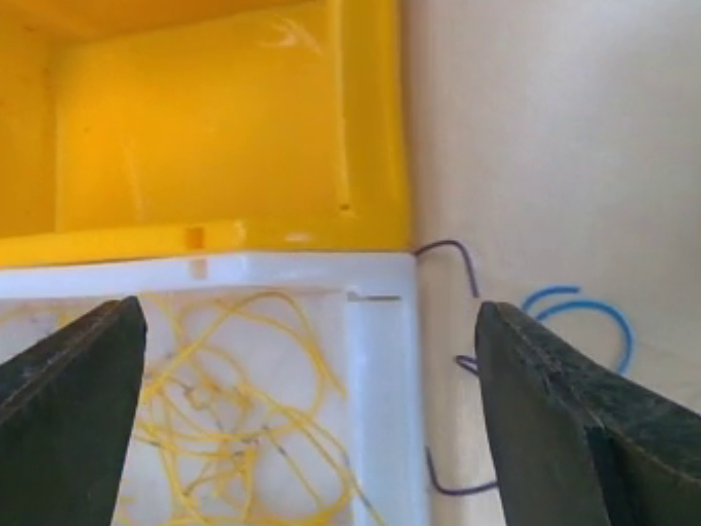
Based on the image, should the gripper go right or left to steer clear of the yellow bin @ [157, 81]?
=> right
Does the gripper undershoot the yellow bin @ [157, 81] with its fingertips when it advances 0.3 m in its pointing direction? Answer yes or no.
=> no
